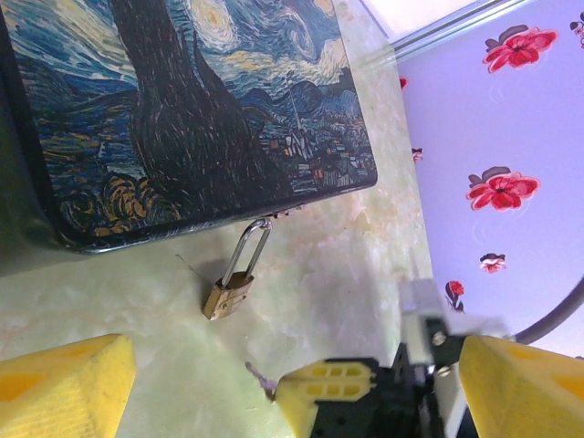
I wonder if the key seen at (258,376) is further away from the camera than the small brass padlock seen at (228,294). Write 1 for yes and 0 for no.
1

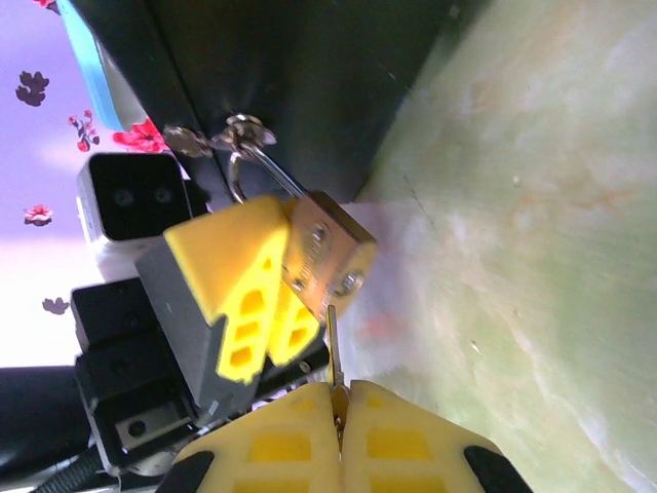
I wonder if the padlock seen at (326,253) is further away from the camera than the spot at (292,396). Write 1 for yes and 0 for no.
1

